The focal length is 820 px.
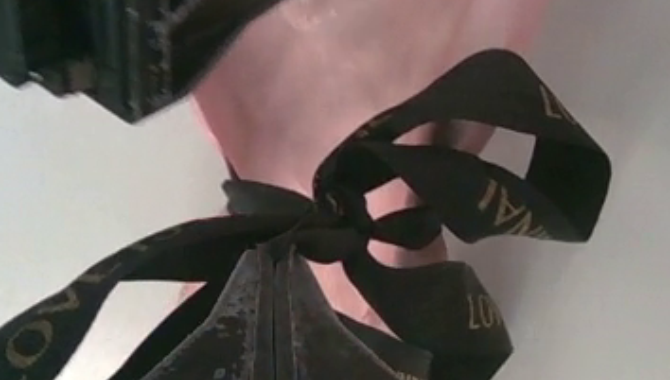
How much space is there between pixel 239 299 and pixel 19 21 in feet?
0.324

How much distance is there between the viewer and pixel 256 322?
10.6 cm

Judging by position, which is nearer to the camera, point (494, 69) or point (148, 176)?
point (494, 69)

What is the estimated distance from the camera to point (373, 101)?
0.294m

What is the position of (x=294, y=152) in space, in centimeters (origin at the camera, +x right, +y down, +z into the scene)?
(-1.5, -1.4, 30.0)

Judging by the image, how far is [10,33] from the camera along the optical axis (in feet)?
0.587

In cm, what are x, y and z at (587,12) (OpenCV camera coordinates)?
(9.5, -6.7, 31.2)

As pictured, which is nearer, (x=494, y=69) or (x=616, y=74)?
(x=494, y=69)

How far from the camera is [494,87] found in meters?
0.211

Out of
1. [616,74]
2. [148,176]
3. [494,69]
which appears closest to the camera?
[494,69]

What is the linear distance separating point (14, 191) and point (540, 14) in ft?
0.750

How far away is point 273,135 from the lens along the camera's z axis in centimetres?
30.0

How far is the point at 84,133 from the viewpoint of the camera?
0.342m

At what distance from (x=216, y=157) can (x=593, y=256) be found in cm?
15.0

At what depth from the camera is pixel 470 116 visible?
0.208m

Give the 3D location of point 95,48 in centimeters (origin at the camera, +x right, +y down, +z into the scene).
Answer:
(-5.7, -3.4, 18.9)

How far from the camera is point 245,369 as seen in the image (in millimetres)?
90

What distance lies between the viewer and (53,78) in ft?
0.617

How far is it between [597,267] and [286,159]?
0.121m

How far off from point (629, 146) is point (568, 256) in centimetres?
4.6

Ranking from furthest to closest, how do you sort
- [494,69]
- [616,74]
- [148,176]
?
[148,176] → [616,74] → [494,69]

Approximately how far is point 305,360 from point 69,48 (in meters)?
0.124
